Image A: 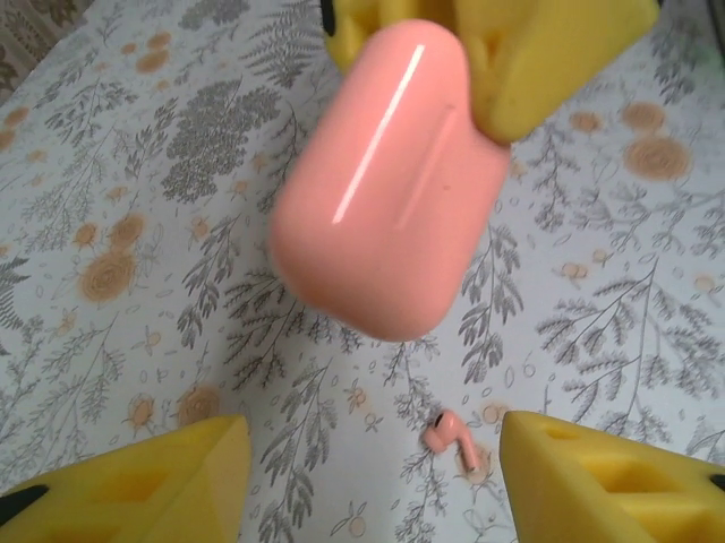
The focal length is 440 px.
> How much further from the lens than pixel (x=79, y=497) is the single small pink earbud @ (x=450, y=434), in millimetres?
156
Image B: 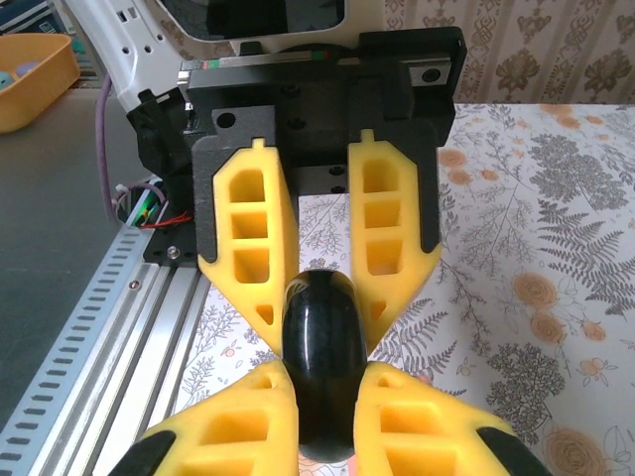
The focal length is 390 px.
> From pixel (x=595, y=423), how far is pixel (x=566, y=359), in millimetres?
51
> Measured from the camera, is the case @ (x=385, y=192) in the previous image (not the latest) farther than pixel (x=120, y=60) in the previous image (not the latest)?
No
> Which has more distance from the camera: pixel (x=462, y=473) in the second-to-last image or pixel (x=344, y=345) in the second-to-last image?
pixel (x=344, y=345) in the second-to-last image
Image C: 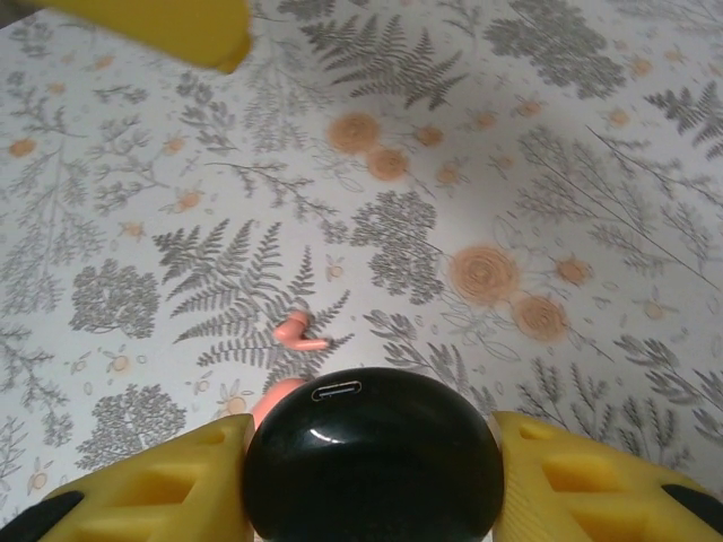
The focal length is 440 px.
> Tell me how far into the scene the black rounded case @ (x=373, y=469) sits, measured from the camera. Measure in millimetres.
70
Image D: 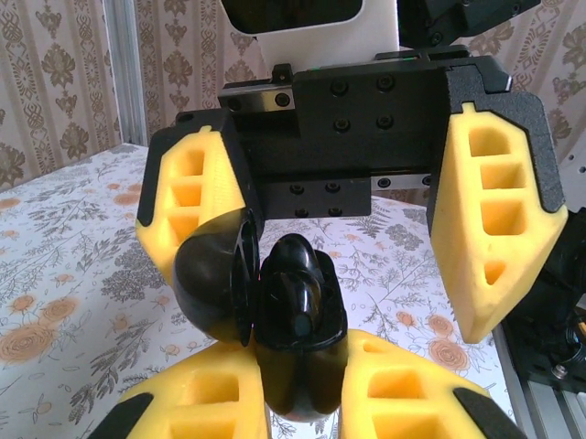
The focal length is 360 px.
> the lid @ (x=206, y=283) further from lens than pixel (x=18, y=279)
No
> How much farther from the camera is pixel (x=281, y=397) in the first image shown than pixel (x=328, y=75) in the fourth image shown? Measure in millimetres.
136
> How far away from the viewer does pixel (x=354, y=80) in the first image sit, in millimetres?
78
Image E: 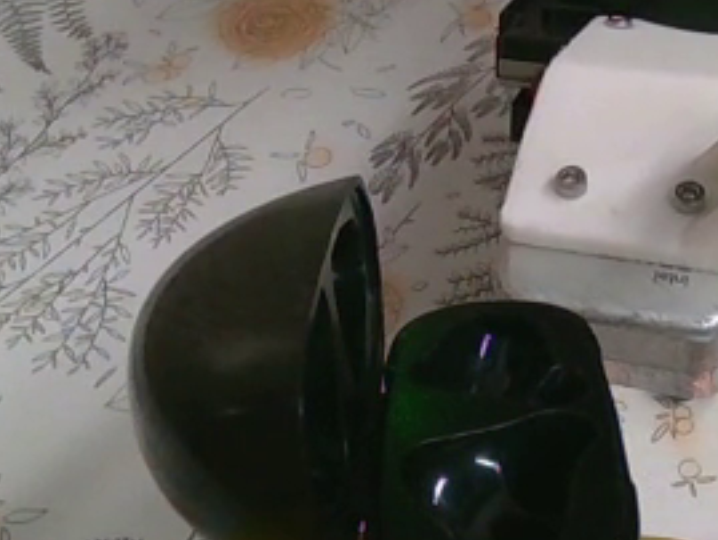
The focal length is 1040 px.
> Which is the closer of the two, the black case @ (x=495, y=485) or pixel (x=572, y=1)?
black case @ (x=495, y=485)
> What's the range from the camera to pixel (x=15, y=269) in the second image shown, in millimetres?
420
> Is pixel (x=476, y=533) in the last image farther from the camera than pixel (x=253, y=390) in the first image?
No
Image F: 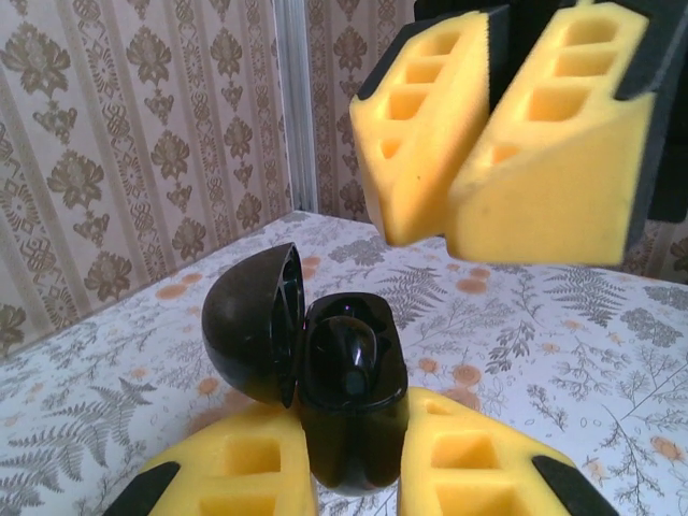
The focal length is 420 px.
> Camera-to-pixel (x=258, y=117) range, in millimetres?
765
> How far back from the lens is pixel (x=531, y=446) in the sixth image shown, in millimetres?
64
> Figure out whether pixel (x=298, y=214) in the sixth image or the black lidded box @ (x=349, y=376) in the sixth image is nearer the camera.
black lidded box @ (x=349, y=376) in the sixth image
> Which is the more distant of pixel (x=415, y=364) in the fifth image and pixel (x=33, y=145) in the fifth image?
pixel (x=33, y=145) in the fifth image
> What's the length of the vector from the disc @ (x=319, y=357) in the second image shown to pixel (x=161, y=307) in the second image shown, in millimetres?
342
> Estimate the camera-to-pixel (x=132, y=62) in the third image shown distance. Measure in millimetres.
396
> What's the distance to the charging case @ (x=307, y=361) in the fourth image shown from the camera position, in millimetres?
68
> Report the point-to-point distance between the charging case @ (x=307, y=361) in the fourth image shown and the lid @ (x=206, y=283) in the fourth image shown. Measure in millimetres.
24
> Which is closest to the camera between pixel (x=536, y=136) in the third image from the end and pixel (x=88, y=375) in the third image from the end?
pixel (x=536, y=136) in the third image from the end
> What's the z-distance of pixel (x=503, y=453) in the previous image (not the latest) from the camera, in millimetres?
83
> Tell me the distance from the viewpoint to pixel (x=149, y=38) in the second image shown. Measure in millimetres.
343
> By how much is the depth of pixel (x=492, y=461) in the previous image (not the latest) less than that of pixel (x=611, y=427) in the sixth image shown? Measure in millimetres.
269
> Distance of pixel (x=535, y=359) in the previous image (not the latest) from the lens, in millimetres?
96
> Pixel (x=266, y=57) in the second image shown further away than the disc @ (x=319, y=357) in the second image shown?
Yes
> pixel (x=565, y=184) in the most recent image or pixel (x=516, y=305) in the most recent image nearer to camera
pixel (x=565, y=184) in the most recent image
